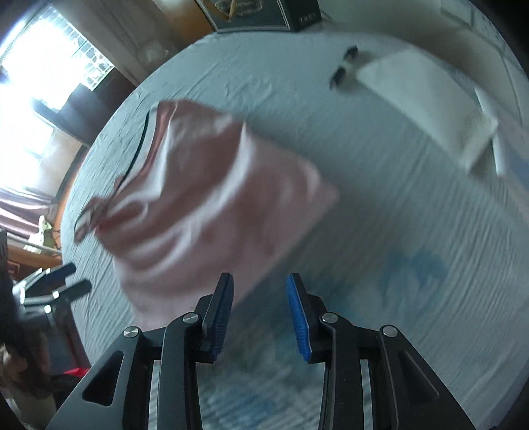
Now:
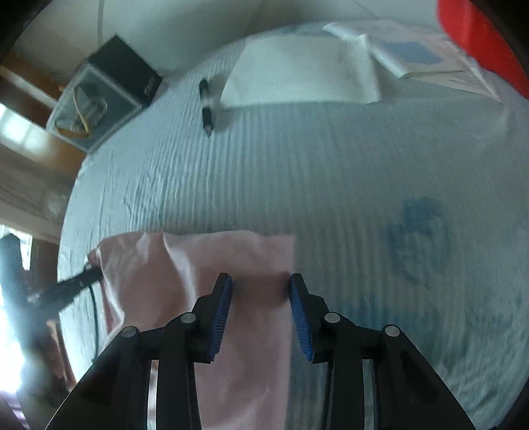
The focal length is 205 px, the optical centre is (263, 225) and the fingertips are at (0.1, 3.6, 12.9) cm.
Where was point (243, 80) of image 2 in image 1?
[386, 72]
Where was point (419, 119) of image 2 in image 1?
[484, 212]
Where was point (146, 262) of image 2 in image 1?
[217, 136]
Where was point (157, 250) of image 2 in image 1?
[232, 135]
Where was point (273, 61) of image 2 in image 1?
[416, 78]
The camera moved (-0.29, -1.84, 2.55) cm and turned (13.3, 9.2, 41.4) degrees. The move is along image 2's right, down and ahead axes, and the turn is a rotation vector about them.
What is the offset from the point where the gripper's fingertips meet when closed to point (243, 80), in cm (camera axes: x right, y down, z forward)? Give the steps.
Same point in image 1: (386, 72)
Lens distortion: too large to triangulate
Estimated depth ≈ 20.4 cm
Right of the camera ≈ -2.3 cm
Down from the camera ≈ -17.8 cm
From the fingertips = (right, down, depth) − fingertips = (-2.3, -17.8, 20.4) − (0.1, 3.6, 12.9) = (-2.4, -21.4, 7.5) cm
Between the fingers? no
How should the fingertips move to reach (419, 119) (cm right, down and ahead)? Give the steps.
Same point in image 1: (484, 212)
Lens distortion: too large to triangulate
Estimated depth ≈ 12.5 cm
Right of the camera ≈ 14.0 cm
Down from the camera ≈ -9.5 cm
From the fingertips = (right, down, depth) − fingertips = (14.0, -9.5, 12.5) − (0.1, 3.6, 12.9) = (13.9, -13.1, -0.4) cm
Between the fingers? no
